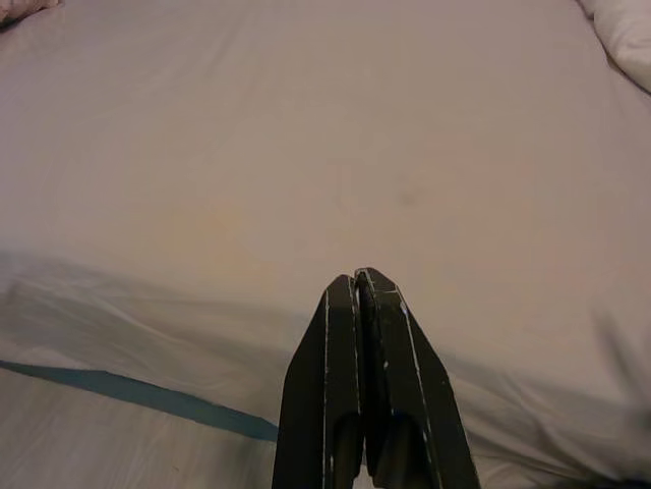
the spot at pixel (x=137, y=440) depth from viewpoint:
26.2 inches
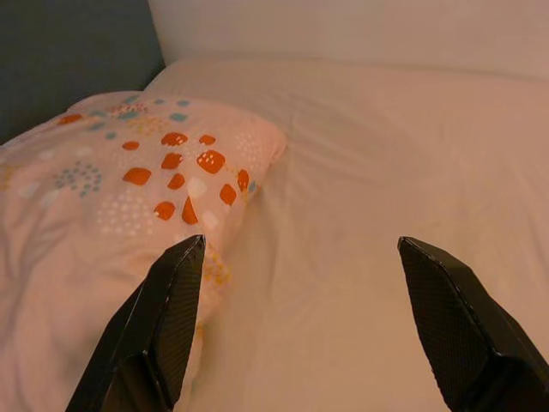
the spot at pixel (x=29, y=128) depth from viewpoint:
20.7 inches
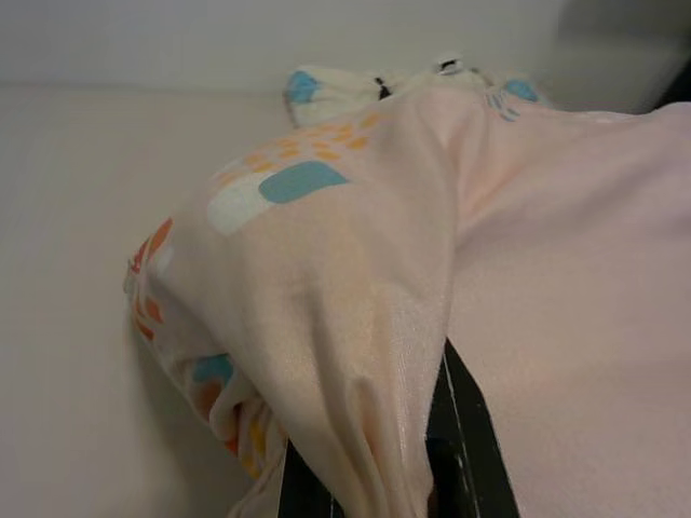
the spot at pixel (x=611, y=353) depth from viewpoint:
4.9 inches
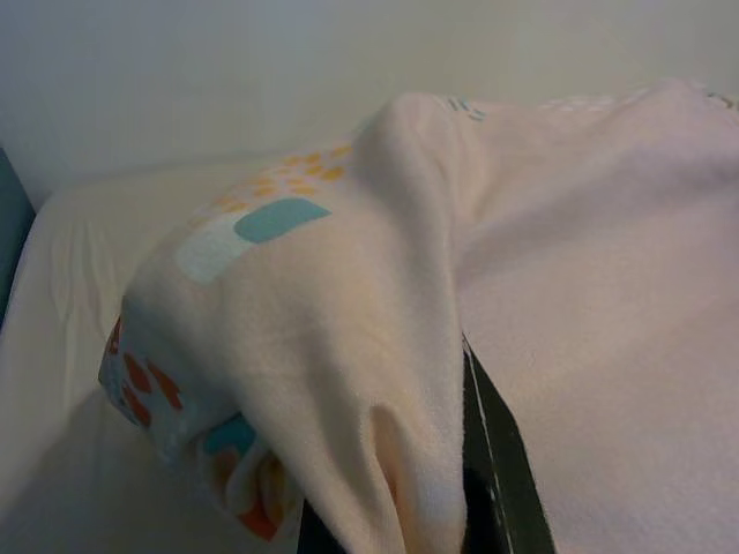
the spot at pixel (x=374, y=356) depth from viewpoint:
2.7 inches
